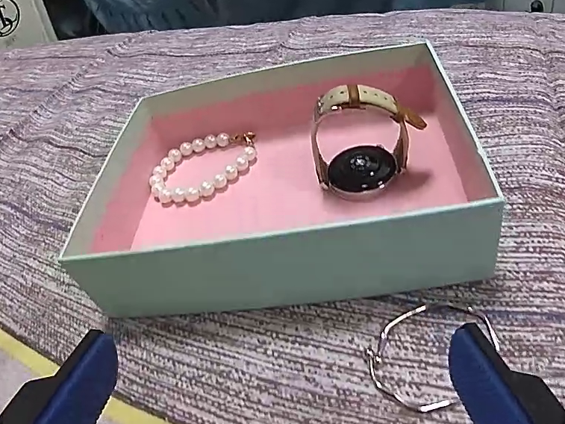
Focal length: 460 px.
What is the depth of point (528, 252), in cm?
19.3
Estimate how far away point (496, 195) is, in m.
0.163
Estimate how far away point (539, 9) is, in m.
1.097
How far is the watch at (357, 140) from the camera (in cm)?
24.8
